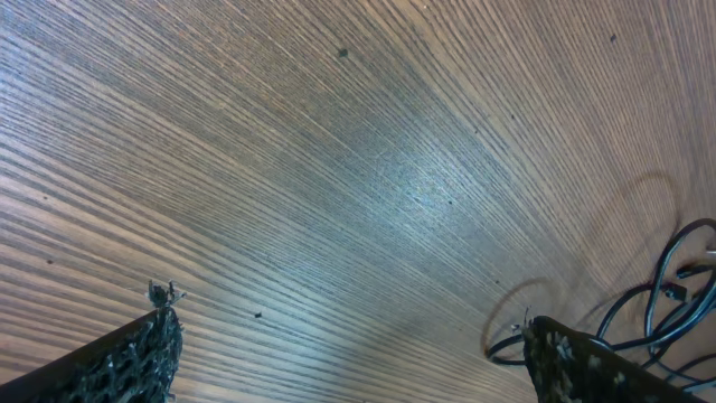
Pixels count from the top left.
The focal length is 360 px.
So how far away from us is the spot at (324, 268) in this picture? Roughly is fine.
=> 8 inches
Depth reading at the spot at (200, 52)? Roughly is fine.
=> 5 inches
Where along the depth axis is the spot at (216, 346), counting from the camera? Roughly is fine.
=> 8 inches
